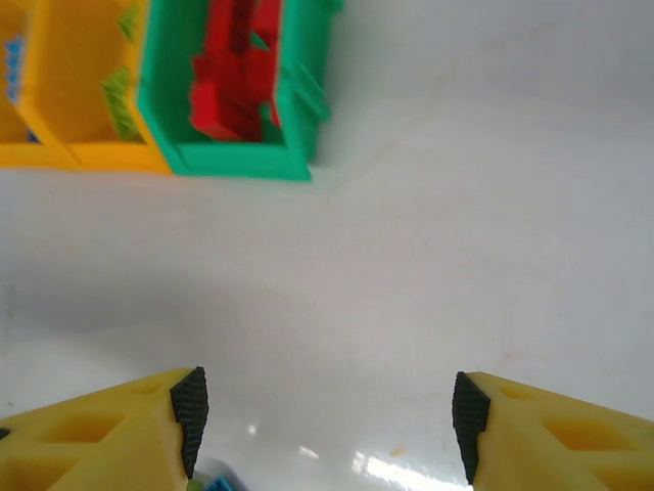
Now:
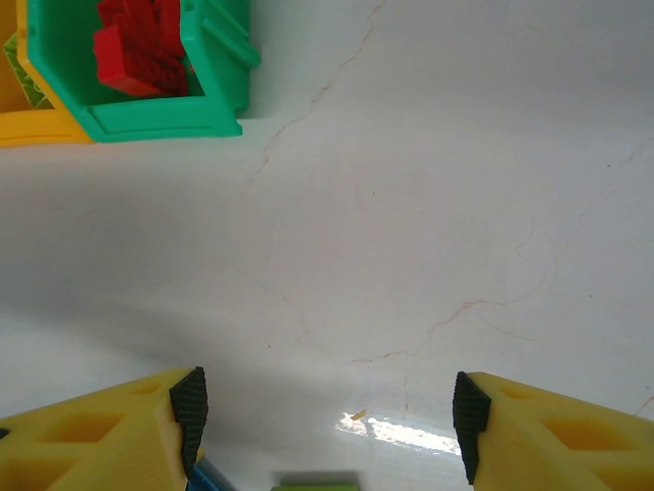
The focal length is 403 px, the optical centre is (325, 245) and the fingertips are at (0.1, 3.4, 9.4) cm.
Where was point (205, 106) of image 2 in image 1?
[282, 154]
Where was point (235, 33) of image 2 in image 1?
[316, 94]
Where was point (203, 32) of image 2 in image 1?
[295, 96]
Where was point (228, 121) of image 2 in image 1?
[300, 168]
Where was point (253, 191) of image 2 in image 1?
[314, 232]
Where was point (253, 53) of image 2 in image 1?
[326, 109]
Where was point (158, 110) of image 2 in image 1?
[237, 153]
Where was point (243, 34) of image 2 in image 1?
[321, 94]
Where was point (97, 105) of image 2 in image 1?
[183, 144]
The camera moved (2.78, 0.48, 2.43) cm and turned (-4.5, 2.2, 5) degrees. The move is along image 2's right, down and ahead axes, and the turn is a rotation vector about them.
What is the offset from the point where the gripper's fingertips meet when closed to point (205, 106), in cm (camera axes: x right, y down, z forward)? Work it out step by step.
In image 1: (282, 154)
Lens distortion: small
Without the rotation = (282, 154) rotated by (4.5, -2.2, -5) degrees = (256, 124)
Shift in x = 256 - 205 = 51 px
Pixels from centre = 256 - 325 = -69 px
Depth = (focal length · move right - pixels from centre · move ahead) / shift = (403 · 2.78 - (-69) · 2.43) / 51 = (1120.34 - (-167.67)) / 51 = 1288.01 / 51 = 25.3 cm
Right of the camera = (x - centre x) · depth / focal length = (205 - 325) · 25.3 / 403 = -7.5 cm
Down from the camera = (y - centre y) · depth / focal length = (106 - 245) · 25.3 / 403 = -8.7 cm
From the fingertips = (right, down, depth) - fingertips = (-7.5, -8.7, 25.3) - (0.1, 3.4, 9.4) = (-7.6, -12.1, 15.9) cm
Between the fingers? no
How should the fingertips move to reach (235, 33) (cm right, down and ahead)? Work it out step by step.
In image 1: (316, 94)
Lens distortion: small
Without the rotation = (316, 94) rotated by (4.5, -2.2, -5) degrees = (285, 58)
Shift in x = 285 - 235 = 50 px
Pixels from centre = 285 - 325 = -40 px
Depth = (focal length · move right - pixels from centre · move ahead) / shift = (403 · 2.78 - (-40) · 2.43) / 50 = (1120.34 - (-97.2)) / 50 = 1217.54 / 50 = 24.4 cm
Right of the camera ≈ -5.5 cm
Down from the camera ≈ -13.0 cm
From the fingertips = (right, down, depth) - fingertips = (-5.5, -13.0, 24.4) - (0.1, 3.4, 9.4) = (-5.6, -16.4, 15.0) cm
Between the fingers? no
